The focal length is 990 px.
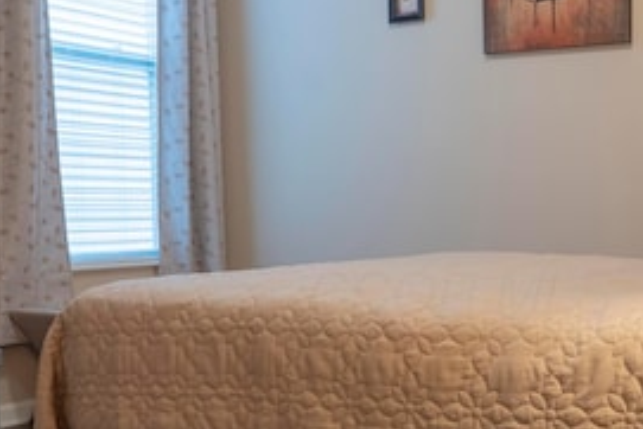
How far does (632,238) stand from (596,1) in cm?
89

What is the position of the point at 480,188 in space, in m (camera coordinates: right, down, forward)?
(0.64, -0.11, 3.97)

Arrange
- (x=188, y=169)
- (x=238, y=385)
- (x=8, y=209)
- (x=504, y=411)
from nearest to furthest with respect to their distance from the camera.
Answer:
(x=504, y=411) → (x=238, y=385) → (x=8, y=209) → (x=188, y=169)

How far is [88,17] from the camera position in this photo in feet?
14.0

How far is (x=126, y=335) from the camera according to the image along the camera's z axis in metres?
2.03

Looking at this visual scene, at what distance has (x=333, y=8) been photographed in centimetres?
435

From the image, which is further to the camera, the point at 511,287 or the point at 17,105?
the point at 17,105

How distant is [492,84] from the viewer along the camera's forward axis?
12.9 ft

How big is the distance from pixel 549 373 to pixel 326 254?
114 inches

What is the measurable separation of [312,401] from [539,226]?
7.30 feet

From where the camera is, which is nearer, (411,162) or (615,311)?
(615,311)

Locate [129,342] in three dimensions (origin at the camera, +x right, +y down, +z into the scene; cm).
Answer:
(-38, 26, 202)

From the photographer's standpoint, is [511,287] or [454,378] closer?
[454,378]

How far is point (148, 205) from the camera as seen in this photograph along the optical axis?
4493 millimetres

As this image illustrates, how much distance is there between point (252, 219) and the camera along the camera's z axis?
4.68m

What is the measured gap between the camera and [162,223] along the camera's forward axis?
4.49 meters

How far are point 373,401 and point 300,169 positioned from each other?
2830 mm

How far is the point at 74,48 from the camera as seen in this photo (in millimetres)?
4196

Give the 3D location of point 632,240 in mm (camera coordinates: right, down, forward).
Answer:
(1165, 94, 3598)

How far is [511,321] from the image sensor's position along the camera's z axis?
5.31 ft

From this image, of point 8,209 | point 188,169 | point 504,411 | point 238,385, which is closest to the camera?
point 504,411

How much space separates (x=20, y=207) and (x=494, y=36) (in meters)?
1.91

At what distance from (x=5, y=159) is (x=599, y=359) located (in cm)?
287
